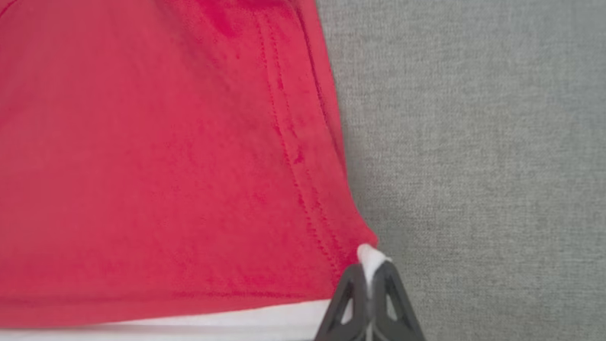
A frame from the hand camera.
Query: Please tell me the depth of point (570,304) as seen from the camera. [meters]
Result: 0.123 m
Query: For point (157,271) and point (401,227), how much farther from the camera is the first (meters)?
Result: 0.039 m
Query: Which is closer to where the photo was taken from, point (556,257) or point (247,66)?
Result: point (556,257)
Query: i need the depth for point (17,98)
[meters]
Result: 0.220 m
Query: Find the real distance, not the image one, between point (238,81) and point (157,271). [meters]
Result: 0.096 m
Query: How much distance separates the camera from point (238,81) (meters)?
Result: 0.175 m
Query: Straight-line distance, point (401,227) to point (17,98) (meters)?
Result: 0.208 m
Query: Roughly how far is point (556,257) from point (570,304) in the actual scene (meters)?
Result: 0.019 m
